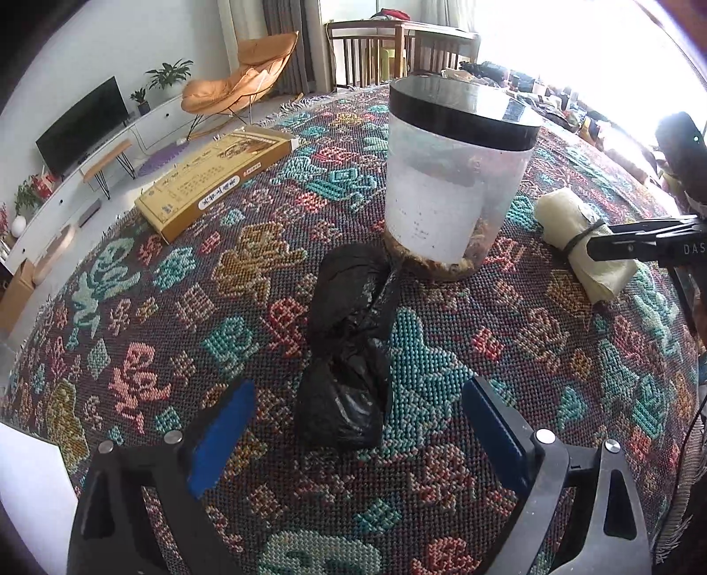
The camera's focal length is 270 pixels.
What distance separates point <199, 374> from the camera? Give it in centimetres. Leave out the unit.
15.4
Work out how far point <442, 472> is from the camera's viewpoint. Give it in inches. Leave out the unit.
4.8
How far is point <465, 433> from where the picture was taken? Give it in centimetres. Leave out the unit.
13.1
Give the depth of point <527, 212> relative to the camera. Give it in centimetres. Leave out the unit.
22.0
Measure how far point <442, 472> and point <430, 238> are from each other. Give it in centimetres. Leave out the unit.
13.3
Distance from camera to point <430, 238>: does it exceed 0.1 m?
yes
